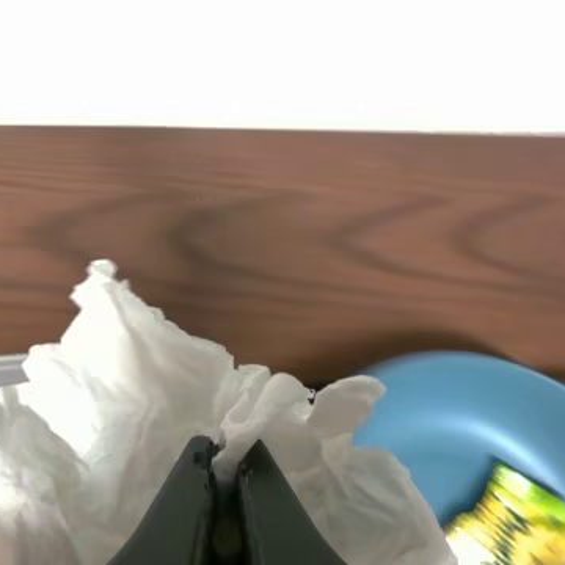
In the photo, the blue bowl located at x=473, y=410 is found to the right of the gripper.
To be level with the blue bowl, the gripper must still advance 14.3 cm.
